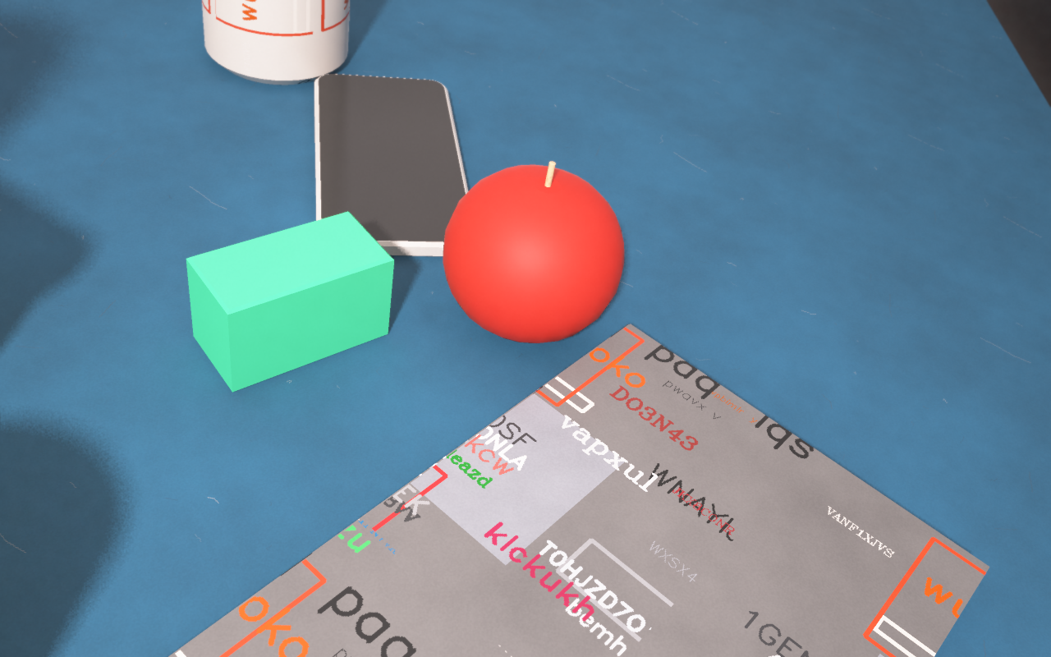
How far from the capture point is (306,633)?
28.1cm

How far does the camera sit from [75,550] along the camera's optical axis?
0.31 m

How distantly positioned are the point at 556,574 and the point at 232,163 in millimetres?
271

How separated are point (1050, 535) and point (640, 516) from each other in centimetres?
17.1

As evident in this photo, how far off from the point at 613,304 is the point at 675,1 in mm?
347

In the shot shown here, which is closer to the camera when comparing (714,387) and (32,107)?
(714,387)

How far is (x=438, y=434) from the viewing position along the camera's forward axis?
36.6 cm

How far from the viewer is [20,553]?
0.30 meters

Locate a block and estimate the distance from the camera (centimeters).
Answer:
(289, 298), 35.2 centimeters

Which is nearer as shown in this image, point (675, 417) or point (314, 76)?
point (675, 417)

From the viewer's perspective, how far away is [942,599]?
0.33 metres

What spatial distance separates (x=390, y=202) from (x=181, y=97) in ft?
0.46

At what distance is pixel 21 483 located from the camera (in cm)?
32.3

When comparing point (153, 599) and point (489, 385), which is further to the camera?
point (489, 385)

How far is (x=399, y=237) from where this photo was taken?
43.6 cm

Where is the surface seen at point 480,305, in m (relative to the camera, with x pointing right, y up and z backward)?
(-0.017, 0.009, -0.378)

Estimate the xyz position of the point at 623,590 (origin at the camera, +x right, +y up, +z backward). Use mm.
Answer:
(31, -82, -308)

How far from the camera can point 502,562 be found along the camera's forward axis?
309mm
